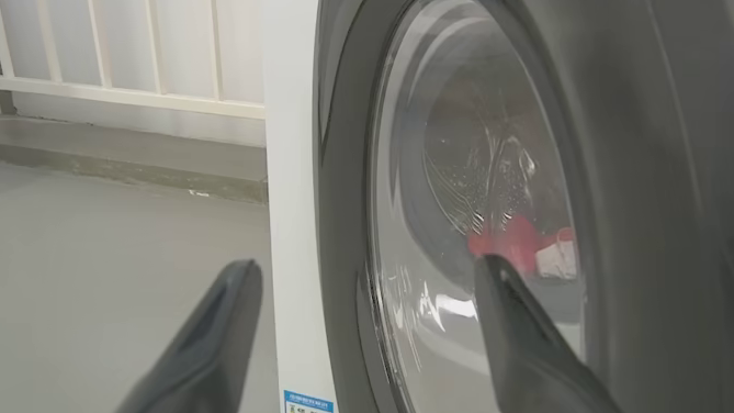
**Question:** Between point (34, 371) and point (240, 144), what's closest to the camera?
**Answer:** point (34, 371)

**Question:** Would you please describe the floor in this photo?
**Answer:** The floor is plain, smooth and grey.

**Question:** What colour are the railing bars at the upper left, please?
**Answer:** White or cream

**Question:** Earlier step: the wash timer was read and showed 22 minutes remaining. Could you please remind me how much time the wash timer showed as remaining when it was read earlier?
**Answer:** 22 minutes

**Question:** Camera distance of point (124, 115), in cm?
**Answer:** 162 cm

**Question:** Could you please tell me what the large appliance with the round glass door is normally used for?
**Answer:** Washing clothes

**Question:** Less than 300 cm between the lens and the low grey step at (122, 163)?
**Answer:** yes

